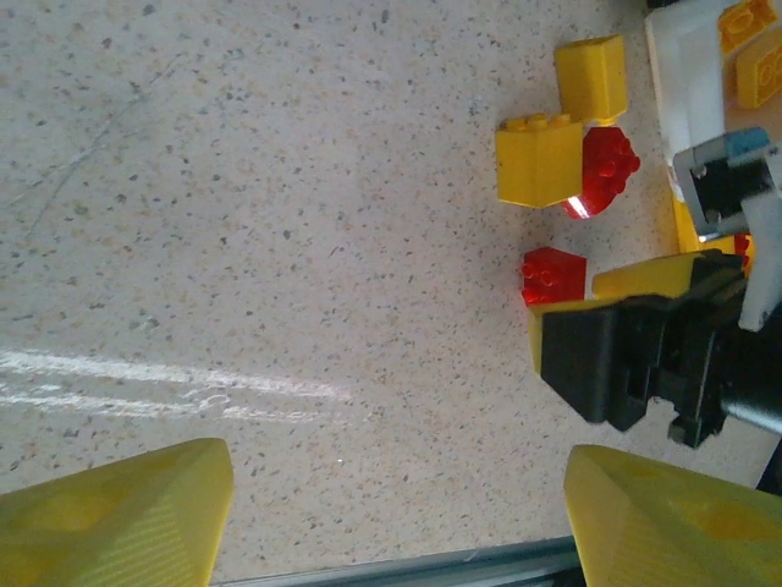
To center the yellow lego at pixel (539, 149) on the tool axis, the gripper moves 69 mm right and 29 mm up.
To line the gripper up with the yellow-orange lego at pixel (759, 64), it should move 239 mm right and 66 mm up.
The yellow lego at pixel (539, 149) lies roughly 190 mm from the fingertips.
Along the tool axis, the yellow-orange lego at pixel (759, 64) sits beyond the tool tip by 286 mm.
